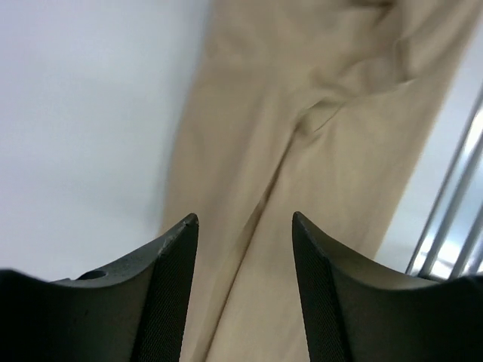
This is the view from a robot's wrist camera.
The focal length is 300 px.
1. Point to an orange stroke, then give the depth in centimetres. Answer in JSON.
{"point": null, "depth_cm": null}
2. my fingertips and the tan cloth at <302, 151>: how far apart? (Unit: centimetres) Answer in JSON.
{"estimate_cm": 14.3}
